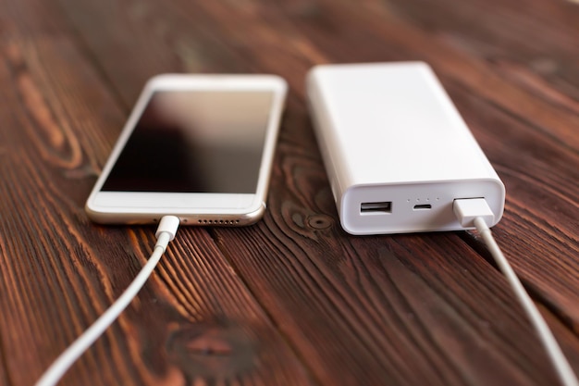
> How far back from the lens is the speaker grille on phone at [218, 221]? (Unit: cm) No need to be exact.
40 cm
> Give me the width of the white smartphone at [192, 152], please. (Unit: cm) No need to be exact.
8 cm
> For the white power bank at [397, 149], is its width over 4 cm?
yes
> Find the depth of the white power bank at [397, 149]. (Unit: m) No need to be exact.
0.40 m
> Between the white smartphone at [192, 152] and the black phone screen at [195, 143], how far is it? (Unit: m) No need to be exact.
0.01 m
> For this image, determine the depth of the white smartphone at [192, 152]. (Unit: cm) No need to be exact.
43 cm
